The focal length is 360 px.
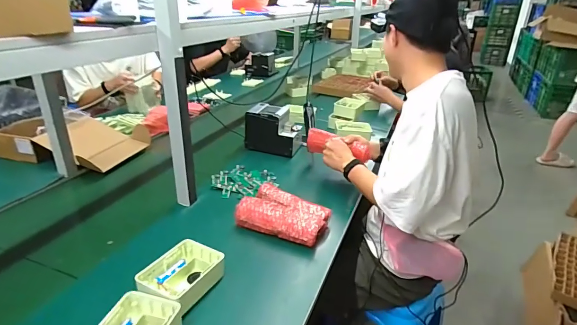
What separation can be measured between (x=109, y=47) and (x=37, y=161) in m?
0.735

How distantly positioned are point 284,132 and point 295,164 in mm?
118

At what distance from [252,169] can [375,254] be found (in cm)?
46.4

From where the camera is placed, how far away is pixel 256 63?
8.238 feet

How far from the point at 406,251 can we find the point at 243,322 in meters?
0.475

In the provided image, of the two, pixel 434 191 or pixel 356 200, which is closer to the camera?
pixel 434 191

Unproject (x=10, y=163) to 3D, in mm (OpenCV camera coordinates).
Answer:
(-913, 2, 1166)

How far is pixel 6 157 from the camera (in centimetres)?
117.9

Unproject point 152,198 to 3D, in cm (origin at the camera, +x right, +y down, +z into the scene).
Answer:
(-45.9, 12.2, 119.7)

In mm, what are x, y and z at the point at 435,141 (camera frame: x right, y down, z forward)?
(325, -46, 788)

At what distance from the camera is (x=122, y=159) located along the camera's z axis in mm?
1229

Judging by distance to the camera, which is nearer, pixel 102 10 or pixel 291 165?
pixel 102 10

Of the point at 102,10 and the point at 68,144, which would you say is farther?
the point at 68,144

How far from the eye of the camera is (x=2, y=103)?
171.6cm

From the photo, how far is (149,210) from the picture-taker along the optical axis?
3.889 ft

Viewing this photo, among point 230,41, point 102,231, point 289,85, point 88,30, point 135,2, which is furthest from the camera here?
point 230,41

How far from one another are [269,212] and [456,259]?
512 millimetres

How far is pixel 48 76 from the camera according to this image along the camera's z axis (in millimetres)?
995

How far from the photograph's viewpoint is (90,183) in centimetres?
112.7

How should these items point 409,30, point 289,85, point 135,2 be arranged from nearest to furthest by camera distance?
1. point 135,2
2. point 409,30
3. point 289,85

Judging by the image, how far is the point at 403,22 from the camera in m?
0.942

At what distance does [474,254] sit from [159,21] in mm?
1667

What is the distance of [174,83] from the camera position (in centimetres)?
82.3
